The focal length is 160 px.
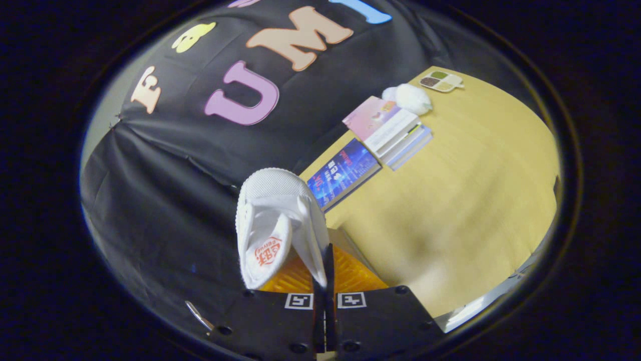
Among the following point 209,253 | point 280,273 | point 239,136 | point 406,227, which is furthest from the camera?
point 239,136

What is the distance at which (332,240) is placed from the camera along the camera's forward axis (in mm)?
330

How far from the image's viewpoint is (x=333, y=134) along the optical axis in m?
0.772

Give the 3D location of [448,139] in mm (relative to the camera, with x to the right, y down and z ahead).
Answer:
(337, -148, 335)

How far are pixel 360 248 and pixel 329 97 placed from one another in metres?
0.665

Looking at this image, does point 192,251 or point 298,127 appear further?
point 298,127

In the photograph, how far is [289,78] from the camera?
0.509 meters

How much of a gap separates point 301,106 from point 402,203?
0.589 m

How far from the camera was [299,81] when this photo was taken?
52.8cm

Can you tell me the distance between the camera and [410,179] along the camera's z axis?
38.2 cm

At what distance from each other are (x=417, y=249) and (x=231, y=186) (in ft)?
3.049

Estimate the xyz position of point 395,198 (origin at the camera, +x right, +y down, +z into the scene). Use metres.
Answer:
(0.182, 0.033, 0.390)

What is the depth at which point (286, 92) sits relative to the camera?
559mm

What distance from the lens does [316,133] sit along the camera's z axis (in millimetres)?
754

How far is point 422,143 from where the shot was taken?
374 mm

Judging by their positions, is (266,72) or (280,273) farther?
(266,72)

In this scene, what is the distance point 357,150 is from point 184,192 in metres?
0.792

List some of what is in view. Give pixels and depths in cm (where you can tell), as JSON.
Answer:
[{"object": "small palette", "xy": [441, 81]}, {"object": "glossy blue book", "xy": [343, 173], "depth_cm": 51.0}]
